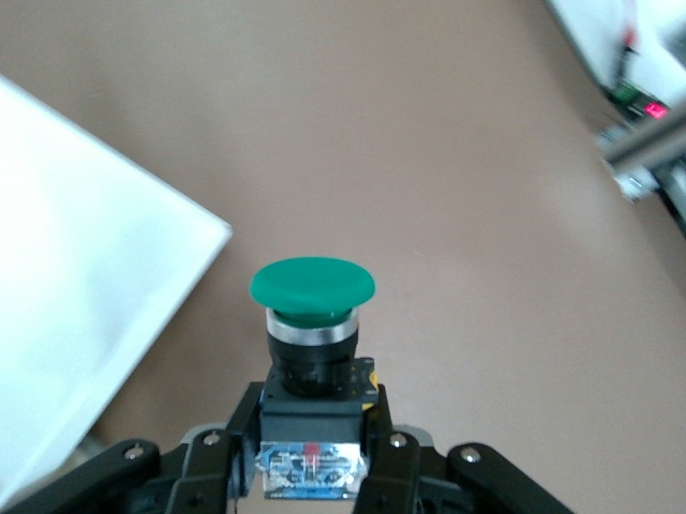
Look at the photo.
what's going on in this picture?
a black gripper is holding a green mushroom-style push button with a clear block at its base, above a plain brownish floor with a white surface off to the left.
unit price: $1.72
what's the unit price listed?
$1.72 per unit
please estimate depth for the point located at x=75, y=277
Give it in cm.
32.0
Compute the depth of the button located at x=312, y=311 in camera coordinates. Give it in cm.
12.4
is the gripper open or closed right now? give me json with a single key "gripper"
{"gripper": "closed"}
